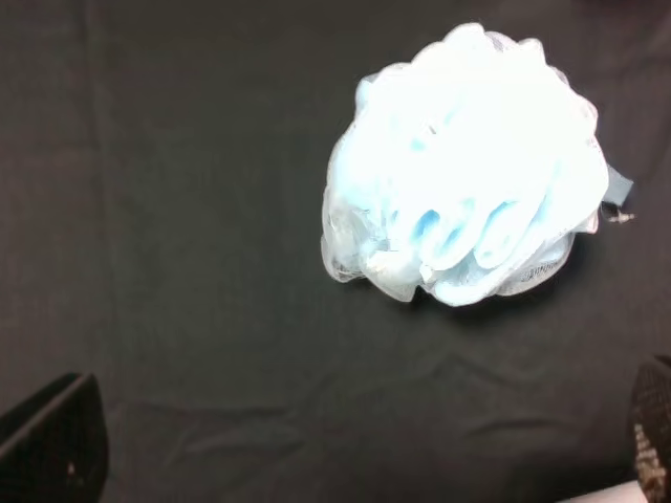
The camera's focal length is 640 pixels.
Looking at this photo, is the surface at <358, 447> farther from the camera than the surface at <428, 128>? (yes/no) yes
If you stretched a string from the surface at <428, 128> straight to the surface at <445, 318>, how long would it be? 12.8cm
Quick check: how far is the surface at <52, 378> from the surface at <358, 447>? 16.7cm
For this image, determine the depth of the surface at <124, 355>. 34.4cm
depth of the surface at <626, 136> 41.6cm
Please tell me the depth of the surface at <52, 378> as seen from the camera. 33.6cm
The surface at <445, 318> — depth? 37.7cm
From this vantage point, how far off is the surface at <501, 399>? 37.5cm
